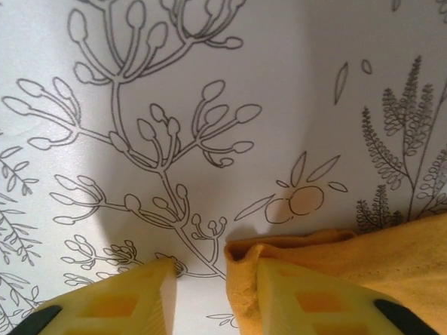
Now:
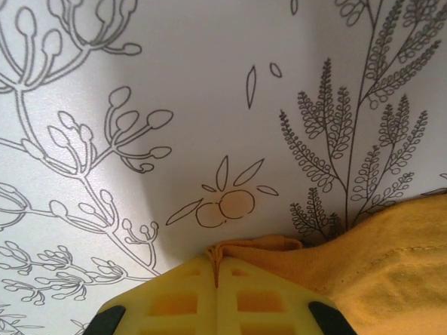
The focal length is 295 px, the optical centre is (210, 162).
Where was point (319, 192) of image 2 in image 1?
[387, 189]
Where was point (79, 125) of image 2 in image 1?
[168, 118]
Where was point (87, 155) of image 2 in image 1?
[171, 149]
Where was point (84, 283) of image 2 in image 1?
hidden
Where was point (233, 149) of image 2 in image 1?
[312, 145]
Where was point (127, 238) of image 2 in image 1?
[193, 234]
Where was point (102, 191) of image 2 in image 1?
[178, 185]
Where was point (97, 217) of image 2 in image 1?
[169, 212]
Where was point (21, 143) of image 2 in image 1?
[108, 136]
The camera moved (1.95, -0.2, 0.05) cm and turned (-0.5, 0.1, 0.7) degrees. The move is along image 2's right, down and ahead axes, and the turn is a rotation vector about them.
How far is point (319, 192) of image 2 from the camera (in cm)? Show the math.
Match in image 1: (387, 189)
Lens distortion: small
Corrected for the turn = (387, 189) rotated by (0.5, -0.1, -0.7) degrees = (386, 184)
Shift in x = 386 - 319 = 67 px
Pixels from centre = 386 - 210 = 176 px
Depth = (focal length × move right - pixels from centre × move ahead) / shift = (295 × 1.95 - 176 × 0.05) / 67 = (575.25 - 8.8) / 67 = 566.45 / 67 = 8.5 cm
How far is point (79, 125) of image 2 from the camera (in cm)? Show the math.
Match in image 1: (168, 118)
Lens distortion: small
Corrected for the turn = (168, 118) rotated by (0.5, -0.1, -0.7) degrees = (167, 116)
Shift in x = 167 - 79 = 88 px
Pixels from centre = 167 - 210 = -43 px
Depth = (focal length × move right - pixels from centre × move ahead) / shift = (295 × 1.95 - (-43) × 0.05) / 88 = (575.25 - (-2.15)) / 88 = 577.4 / 88 = 6.6 cm
